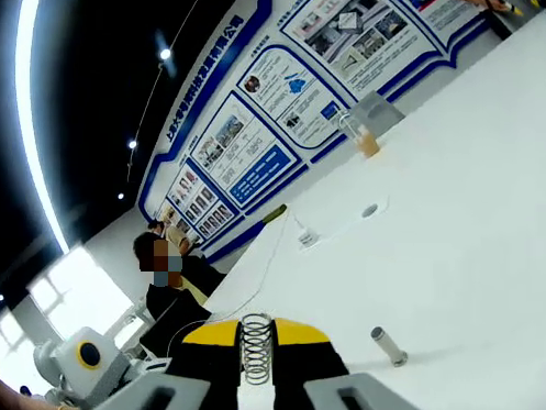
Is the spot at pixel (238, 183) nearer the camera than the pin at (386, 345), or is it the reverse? The pin at (386, 345).
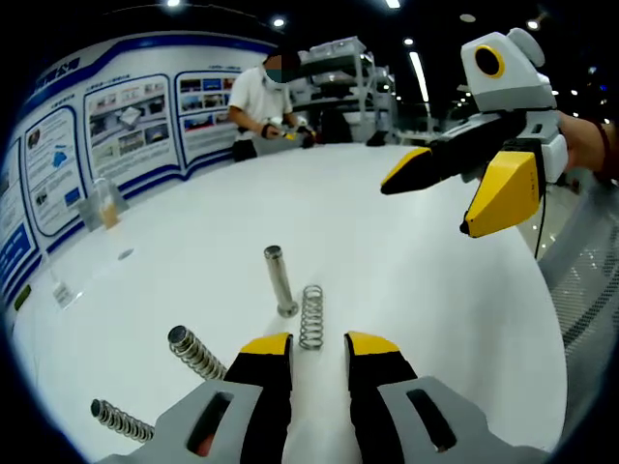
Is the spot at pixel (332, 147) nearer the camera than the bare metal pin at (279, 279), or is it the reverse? The bare metal pin at (279, 279).
